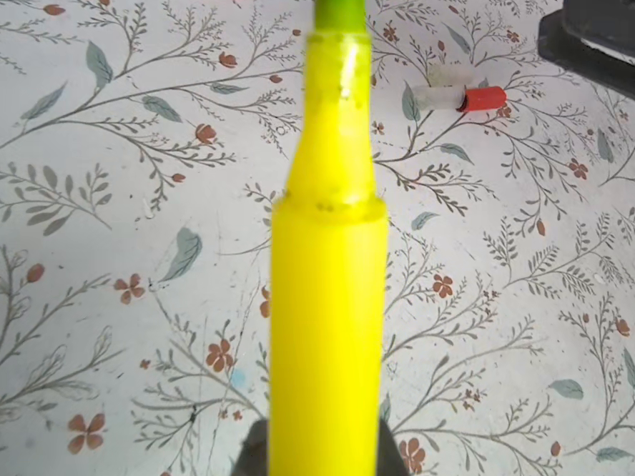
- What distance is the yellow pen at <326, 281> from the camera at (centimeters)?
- 5.9 centimeters
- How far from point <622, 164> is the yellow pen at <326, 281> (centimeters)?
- 44.0 centimeters
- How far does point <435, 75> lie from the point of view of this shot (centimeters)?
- 34.9 centimeters
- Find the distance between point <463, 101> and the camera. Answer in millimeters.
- 345 millimeters
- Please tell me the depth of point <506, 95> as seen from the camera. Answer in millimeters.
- 380 millimeters
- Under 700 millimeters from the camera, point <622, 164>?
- Yes
